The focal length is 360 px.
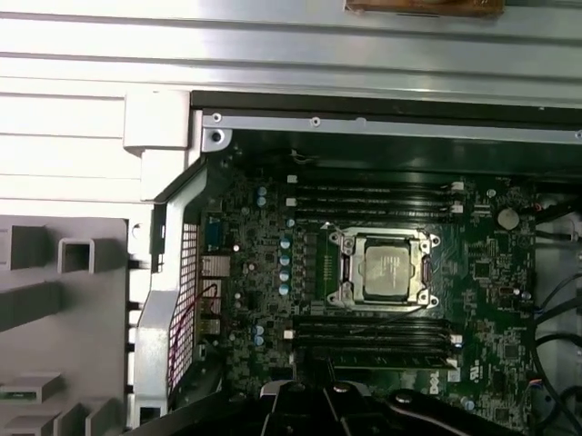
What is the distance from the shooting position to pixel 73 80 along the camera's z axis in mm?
346

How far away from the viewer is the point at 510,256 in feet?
1.097

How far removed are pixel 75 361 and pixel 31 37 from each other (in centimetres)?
31.4

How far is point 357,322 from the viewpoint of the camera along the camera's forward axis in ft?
1.072

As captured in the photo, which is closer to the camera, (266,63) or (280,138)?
(280,138)

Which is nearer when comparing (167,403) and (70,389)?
(167,403)

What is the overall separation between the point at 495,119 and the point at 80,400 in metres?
0.398

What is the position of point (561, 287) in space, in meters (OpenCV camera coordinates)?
(0.264, 0.063, 0.347)

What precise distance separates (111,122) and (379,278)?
29.3 centimetres

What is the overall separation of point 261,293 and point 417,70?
26.7 centimetres

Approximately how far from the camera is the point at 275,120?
0.593 ft

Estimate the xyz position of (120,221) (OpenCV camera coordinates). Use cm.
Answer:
(-16.1, -0.2, 34.0)

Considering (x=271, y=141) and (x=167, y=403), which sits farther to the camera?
(x=271, y=141)

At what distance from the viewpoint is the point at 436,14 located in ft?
1.168

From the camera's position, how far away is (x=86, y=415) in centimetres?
32.4

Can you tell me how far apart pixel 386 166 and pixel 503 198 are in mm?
119

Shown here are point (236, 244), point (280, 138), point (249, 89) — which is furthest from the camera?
point (249, 89)

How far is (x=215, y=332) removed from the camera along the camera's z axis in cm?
31.0

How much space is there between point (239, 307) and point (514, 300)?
255mm

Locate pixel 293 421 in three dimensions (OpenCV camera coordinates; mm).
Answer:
(1, 51, 93)

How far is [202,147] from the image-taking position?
18.2cm

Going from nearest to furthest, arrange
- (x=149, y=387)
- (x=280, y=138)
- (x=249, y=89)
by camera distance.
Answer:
(x=149, y=387)
(x=280, y=138)
(x=249, y=89)

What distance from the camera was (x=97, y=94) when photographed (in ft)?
1.136
